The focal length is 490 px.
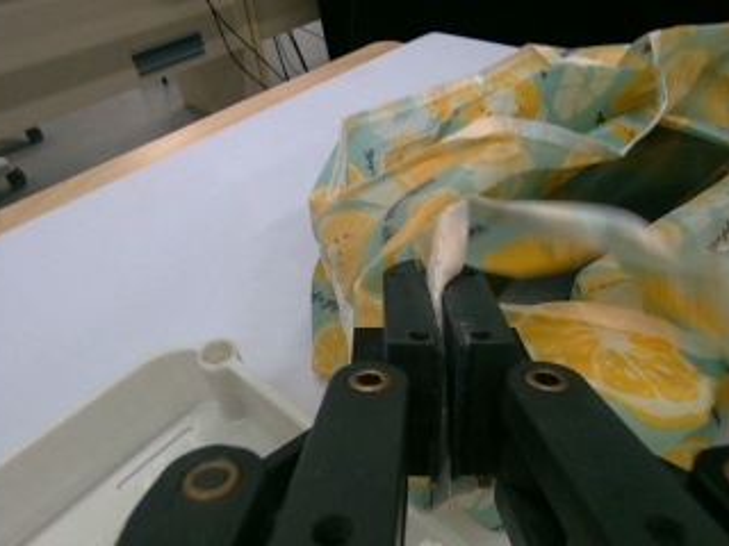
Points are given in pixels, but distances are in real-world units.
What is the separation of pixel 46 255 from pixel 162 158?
12.7 centimetres

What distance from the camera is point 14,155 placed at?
167.3cm

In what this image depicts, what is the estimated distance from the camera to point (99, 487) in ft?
0.660

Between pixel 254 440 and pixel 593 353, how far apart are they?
0.142m

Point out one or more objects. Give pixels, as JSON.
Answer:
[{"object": "cloth", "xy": [531, 137]}]

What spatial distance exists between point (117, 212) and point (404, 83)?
0.942 feet

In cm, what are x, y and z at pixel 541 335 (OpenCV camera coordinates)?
(4.9, 1.7, 13.6)

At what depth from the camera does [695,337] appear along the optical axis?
15.3 centimetres

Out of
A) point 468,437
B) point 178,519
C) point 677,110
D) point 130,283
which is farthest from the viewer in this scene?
point 130,283

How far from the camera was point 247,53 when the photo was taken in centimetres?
144.6

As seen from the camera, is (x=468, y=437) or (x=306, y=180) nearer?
(x=468, y=437)

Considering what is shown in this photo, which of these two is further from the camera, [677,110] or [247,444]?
[677,110]

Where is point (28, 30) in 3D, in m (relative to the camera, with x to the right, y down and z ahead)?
(-0.745, -0.539, 1.102)

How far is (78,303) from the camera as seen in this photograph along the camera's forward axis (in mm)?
288

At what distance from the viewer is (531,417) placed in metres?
0.064

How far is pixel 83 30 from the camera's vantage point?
1165mm

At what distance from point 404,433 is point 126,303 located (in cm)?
26.3

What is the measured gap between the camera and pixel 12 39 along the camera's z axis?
3.592 ft
